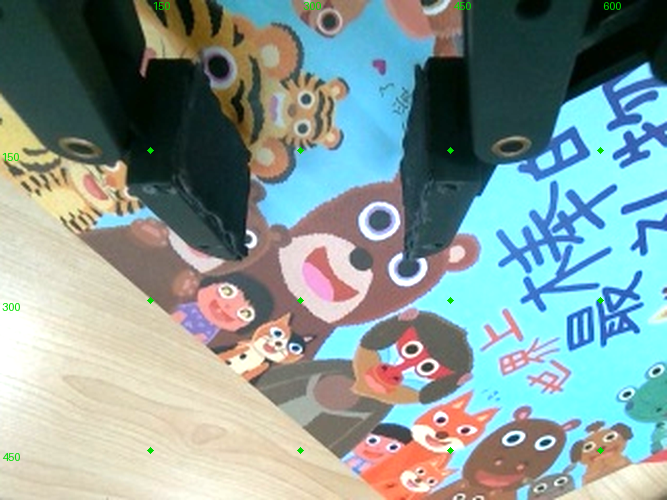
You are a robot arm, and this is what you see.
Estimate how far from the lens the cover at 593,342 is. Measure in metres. 0.15 m
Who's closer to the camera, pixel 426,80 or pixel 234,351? pixel 426,80
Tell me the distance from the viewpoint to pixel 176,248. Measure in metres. 0.12 m
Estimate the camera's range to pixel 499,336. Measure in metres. 0.15 m
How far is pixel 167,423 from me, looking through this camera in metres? 0.19 m
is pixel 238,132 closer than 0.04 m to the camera no
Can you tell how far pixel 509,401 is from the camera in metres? 0.17 m
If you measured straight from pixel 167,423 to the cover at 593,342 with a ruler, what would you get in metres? 0.17 m
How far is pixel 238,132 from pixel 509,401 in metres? 0.14 m
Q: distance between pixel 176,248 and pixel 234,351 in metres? 0.04 m
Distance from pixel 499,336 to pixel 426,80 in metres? 0.10 m
